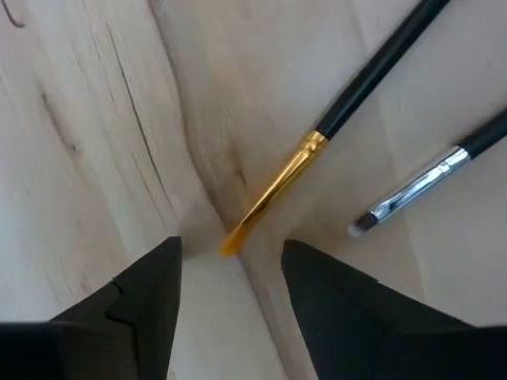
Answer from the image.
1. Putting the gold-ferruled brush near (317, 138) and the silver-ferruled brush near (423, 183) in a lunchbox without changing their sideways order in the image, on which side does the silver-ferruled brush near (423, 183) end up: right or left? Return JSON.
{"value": "right"}
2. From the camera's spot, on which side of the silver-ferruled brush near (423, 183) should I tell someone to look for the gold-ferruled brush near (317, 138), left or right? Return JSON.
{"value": "left"}
